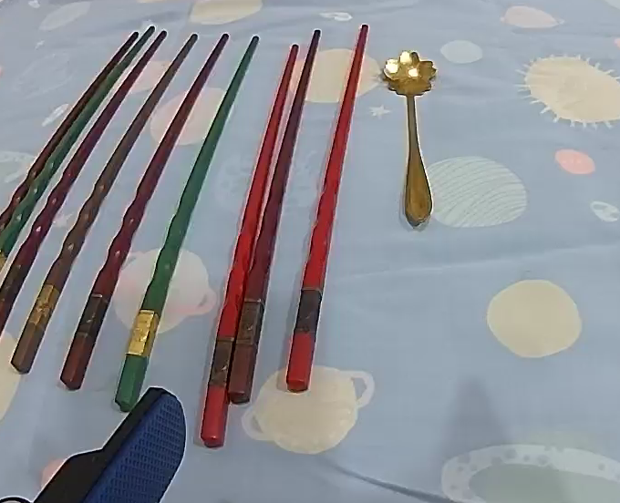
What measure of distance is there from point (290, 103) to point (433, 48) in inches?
3.80

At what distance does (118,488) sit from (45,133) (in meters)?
0.279

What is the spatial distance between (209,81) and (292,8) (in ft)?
0.307

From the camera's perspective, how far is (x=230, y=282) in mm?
222

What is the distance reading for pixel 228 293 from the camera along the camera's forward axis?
0.220 metres

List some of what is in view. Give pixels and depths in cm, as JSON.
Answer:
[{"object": "gold spoon", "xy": [411, 135], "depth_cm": 27.2}]

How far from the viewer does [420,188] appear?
246 mm

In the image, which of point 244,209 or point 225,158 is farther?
point 225,158

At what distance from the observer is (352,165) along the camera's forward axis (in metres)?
0.262

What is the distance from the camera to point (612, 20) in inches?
13.24

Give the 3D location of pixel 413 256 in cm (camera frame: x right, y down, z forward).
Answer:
(4.2, 0.2, 22.5)

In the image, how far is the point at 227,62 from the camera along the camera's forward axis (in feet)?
1.082

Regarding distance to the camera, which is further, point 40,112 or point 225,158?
point 40,112

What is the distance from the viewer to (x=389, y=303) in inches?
8.36

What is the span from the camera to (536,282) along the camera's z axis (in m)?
0.209

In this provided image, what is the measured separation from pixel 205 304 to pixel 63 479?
14.0 cm

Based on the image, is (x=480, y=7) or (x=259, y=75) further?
(x=480, y=7)

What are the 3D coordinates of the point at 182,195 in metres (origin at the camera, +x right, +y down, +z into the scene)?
(-0.059, -0.025, 0.257)
